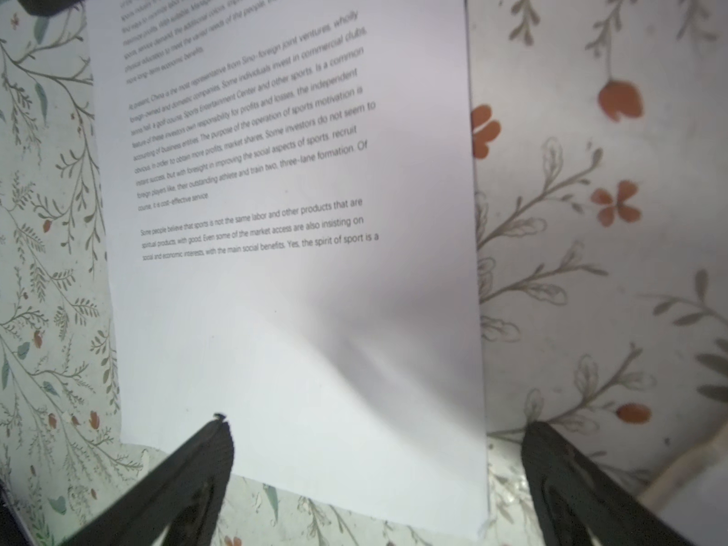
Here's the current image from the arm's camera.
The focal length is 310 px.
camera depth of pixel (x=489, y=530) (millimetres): 103
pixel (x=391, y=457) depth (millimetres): 118
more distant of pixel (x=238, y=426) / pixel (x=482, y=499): pixel (x=238, y=426)
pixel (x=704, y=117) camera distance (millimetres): 72
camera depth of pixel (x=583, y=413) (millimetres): 89
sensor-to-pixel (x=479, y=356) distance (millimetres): 100
